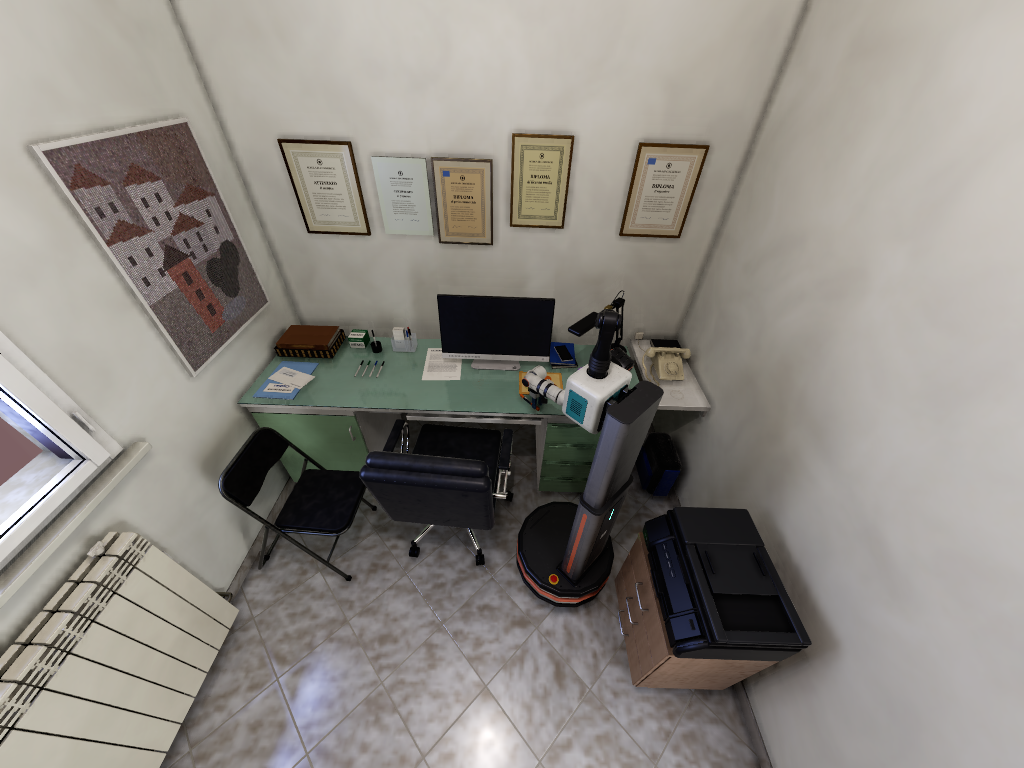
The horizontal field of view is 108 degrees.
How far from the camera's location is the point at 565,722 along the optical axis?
5.231 feet

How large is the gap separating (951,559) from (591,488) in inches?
35.12

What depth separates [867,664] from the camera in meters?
1.09

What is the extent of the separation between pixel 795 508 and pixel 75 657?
2388mm

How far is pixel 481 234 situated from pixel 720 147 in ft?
3.95

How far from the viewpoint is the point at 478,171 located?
181.0 cm

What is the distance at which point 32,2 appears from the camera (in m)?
1.05

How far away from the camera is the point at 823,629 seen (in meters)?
1.25

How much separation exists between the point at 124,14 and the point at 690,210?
2380 millimetres

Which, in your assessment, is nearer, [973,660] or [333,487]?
[973,660]

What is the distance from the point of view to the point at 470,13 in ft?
4.79

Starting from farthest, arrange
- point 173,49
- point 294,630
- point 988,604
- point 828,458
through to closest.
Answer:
point 294,630, point 173,49, point 828,458, point 988,604

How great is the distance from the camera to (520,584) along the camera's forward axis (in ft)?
6.57

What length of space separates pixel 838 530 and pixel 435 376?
178.9 cm

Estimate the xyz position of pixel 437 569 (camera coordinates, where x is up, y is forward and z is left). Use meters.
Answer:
(-1.020, 2.049, 0.410)

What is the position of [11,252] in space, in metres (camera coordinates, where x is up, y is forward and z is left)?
(0.361, 1.024, 1.376)

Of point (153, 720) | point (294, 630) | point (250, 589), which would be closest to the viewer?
point (153, 720)

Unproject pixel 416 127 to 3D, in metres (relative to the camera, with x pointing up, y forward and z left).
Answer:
(1.177, 1.710, 0.438)

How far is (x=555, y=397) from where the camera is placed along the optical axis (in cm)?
159.4

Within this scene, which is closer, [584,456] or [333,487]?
[333,487]

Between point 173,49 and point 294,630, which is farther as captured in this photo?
point 294,630

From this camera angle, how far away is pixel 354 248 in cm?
209.2

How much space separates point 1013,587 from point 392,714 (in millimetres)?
2025
